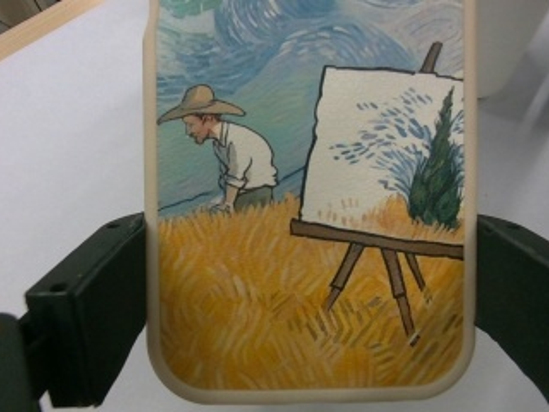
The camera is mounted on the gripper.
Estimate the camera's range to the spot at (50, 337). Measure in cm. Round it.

6 cm

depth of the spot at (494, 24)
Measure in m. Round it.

0.20 m

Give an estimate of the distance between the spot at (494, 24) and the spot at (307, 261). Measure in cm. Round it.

20 cm

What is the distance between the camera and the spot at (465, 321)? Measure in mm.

83 mm

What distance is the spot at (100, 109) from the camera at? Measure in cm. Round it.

29 cm

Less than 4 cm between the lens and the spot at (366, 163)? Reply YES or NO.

NO

